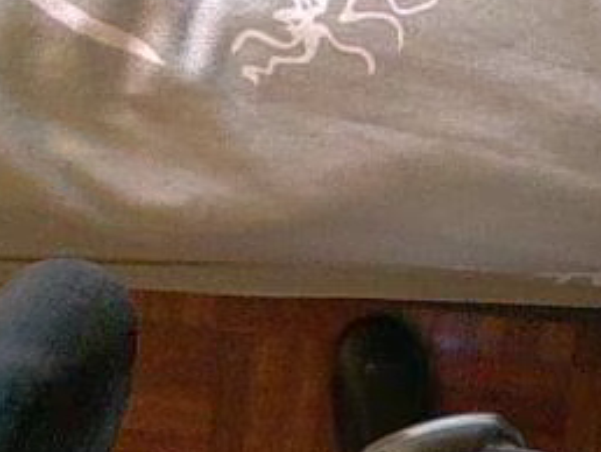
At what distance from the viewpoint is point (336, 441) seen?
676 mm

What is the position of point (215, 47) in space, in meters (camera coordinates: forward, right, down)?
(0.233, -0.021, -0.044)

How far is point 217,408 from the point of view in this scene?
68.9 cm

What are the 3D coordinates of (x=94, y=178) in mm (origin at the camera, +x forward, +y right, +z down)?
(251, -55, -12)

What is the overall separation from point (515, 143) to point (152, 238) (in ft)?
0.344

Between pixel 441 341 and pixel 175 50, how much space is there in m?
0.482

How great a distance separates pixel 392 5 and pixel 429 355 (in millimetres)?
479

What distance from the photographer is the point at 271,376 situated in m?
0.686

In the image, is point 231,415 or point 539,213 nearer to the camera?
point 539,213

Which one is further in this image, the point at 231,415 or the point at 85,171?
the point at 231,415

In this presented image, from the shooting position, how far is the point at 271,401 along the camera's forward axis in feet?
2.253

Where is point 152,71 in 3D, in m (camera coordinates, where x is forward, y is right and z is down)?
(0.236, -0.037, -0.038)

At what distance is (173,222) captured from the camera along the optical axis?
260 millimetres

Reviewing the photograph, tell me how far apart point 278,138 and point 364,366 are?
419 mm

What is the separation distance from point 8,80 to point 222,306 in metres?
0.461

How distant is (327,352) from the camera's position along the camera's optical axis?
0.684 meters

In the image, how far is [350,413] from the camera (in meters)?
0.643

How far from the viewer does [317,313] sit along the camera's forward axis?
26.90 inches

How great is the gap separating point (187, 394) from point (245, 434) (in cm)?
5.2

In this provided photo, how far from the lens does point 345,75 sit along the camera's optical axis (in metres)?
0.232
